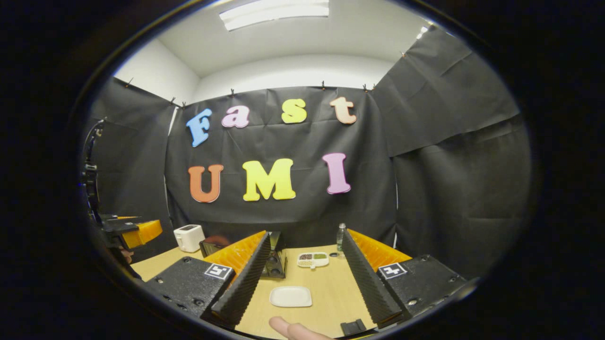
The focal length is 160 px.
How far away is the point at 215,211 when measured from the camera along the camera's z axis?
35.14 inches

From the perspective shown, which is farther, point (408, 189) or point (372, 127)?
point (372, 127)

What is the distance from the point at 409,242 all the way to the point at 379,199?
1.398 ft

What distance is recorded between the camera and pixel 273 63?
1.369 metres

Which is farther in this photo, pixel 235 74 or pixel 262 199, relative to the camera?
pixel 235 74

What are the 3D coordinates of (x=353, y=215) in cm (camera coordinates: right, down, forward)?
(33.9, 32.7, 95.8)

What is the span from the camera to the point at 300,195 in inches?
38.80

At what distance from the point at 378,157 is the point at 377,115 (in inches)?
17.02

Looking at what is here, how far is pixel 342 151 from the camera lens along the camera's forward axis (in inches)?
41.13

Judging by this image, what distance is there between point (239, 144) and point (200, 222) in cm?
72.1

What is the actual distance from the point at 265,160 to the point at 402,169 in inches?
37.78

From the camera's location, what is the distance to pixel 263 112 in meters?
1.106

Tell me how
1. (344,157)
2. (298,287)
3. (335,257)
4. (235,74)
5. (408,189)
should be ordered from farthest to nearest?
(235,74) > (344,157) > (408,189) > (335,257) > (298,287)

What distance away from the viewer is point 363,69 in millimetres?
1356

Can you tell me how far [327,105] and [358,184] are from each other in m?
0.769

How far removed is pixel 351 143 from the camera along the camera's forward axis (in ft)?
3.440

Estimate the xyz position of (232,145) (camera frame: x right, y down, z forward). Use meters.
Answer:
(-0.533, -0.240, 1.033)

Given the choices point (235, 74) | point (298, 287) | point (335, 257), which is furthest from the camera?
point (235, 74)

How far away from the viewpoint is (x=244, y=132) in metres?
1.058

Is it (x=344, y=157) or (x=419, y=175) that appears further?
(x=344, y=157)

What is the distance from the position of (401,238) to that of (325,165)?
0.831m

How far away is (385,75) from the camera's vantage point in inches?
32.72

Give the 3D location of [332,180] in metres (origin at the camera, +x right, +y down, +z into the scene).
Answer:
(0.197, 0.056, 1.002)
